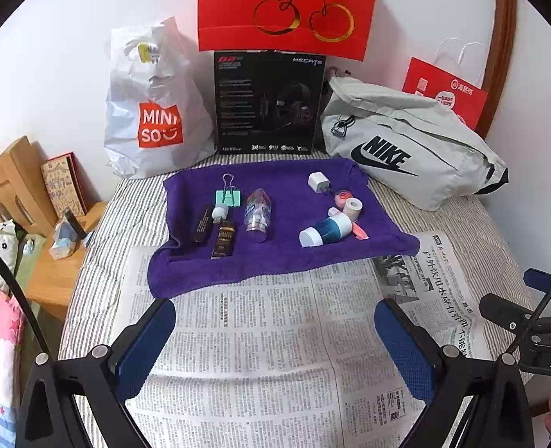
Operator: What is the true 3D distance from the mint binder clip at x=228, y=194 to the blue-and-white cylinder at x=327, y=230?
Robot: I'd say 17.3cm.
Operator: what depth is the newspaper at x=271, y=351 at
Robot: About 24.6cm.
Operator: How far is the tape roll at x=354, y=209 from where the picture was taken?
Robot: The tape roll at x=354, y=209 sits about 36.7cm away.
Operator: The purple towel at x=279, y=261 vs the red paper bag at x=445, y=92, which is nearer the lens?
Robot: The purple towel is nearer.
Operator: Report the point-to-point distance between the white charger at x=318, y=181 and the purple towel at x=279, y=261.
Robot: Roughly 18.3cm.
